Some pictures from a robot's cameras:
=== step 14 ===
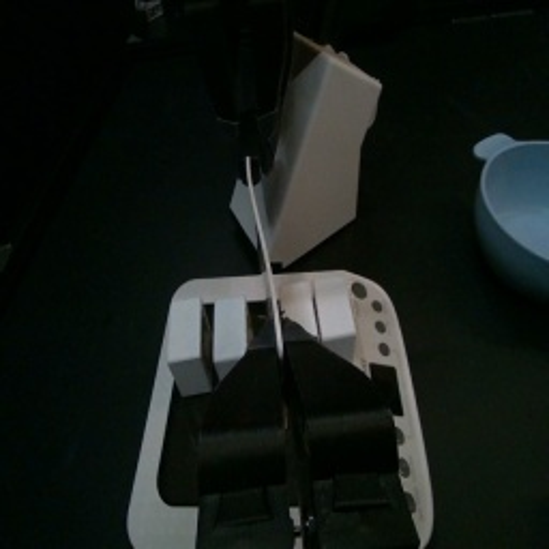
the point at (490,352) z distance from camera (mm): 249
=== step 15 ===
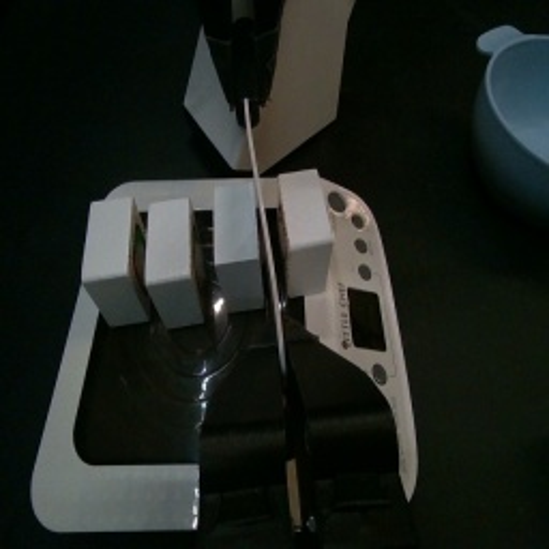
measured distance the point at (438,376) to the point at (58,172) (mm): 277
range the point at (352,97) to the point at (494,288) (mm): 165
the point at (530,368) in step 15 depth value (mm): 191
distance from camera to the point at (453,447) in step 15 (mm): 174
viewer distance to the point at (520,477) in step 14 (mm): 205
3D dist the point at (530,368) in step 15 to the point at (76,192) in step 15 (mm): 305
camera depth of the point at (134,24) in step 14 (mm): 591
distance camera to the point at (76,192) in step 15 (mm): 238
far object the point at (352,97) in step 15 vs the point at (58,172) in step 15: point at (352,97) in step 15
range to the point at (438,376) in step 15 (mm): 190
